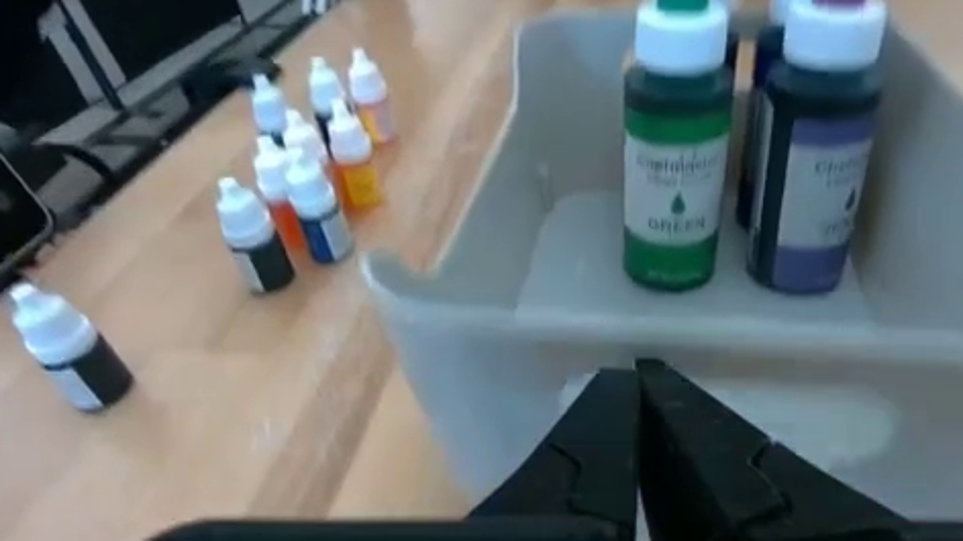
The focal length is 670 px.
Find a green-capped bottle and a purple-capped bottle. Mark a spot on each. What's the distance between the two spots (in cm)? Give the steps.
Green-capped bottle: at (678, 80), depth ≈ 19.7 cm
Purple-capped bottle: at (819, 103), depth ≈ 19.6 cm
Gap across the image ≈ 4.2 cm
Depth gap = 19.7 - 19.6 = 0.1 cm
Total distance = √(gap across the image² + depth gap²) = √(4.2² + 0.1²) = 4.2 cm
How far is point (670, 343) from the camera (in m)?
0.11
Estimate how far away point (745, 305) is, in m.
0.24
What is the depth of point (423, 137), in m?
0.36
